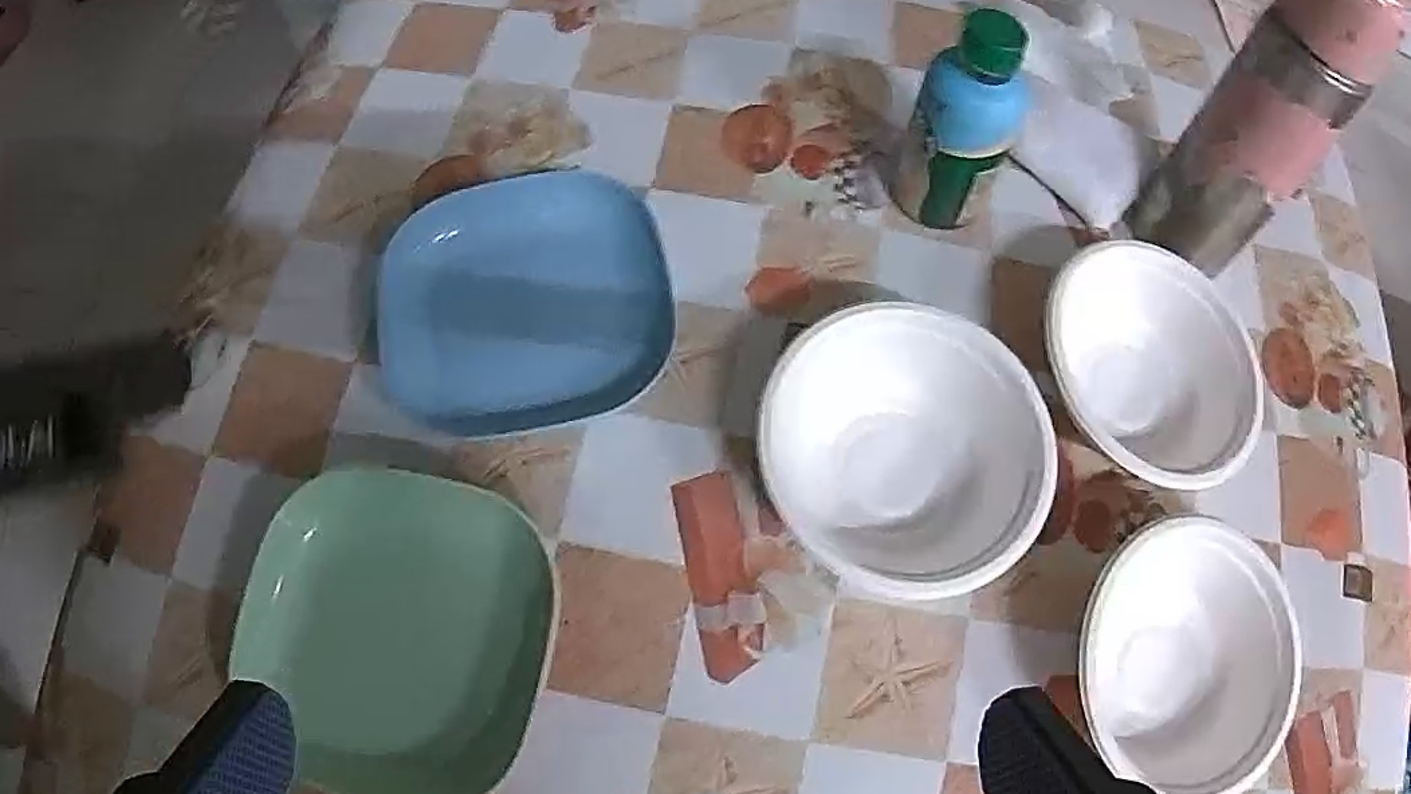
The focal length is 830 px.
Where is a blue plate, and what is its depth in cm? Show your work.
Position in the image: (523, 294)
Endpoints: (379, 332), (667, 274)
Size in the image = √((667 − 379)² + (332 − 274)²) = 294 px
True size ≈ 14.3 cm
Distance = focal length × true size / size in the image = 830 × 14.3 / 294 = 40.4 cm
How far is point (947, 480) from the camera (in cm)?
36.5
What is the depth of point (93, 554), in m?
0.368
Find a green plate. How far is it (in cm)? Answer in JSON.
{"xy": [396, 614], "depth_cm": 34.9}
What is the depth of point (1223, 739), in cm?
29.8
